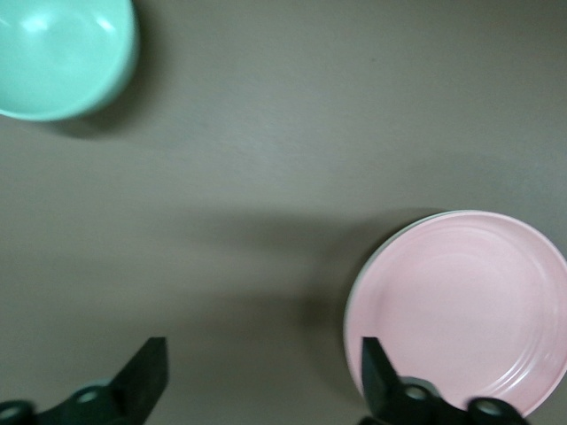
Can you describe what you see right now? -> A pink plate and a mint green bowl sit on a grey surface, with two black gripper fingers at the bottom of the view.
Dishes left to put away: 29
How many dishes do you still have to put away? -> I still have 29 dishes to put away.
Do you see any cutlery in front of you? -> No, none in view.
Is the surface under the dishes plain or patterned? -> Plain
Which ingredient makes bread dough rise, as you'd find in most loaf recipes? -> Yeast
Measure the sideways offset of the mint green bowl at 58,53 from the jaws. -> left: 17.0 centimetres
